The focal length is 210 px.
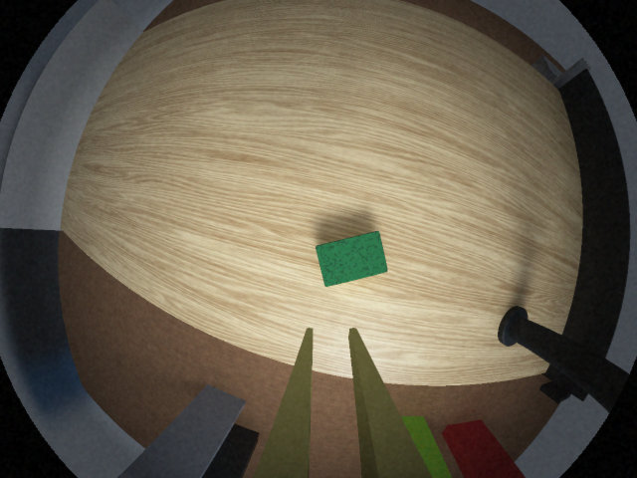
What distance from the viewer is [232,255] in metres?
0.343

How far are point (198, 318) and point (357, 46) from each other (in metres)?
0.673

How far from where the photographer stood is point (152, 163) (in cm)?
36.3

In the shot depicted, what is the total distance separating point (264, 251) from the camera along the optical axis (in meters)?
0.338

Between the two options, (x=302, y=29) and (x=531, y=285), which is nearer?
(x=531, y=285)

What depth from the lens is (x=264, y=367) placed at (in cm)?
128.0

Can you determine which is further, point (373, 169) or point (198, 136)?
point (198, 136)

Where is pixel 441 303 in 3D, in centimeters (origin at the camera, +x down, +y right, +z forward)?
(11.2, 21.5, 31.5)

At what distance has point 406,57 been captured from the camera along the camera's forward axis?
0.322 m

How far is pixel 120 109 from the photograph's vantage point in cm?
38.6

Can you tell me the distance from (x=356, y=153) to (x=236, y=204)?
0.729 ft

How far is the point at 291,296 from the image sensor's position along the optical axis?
0.334 m

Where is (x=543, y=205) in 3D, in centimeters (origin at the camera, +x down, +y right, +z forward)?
(-8.0, 54.1, 29.3)

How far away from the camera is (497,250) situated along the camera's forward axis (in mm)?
306

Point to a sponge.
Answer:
(351, 258)

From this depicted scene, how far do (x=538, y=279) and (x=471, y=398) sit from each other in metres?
1.800

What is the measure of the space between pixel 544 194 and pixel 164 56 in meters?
1.185
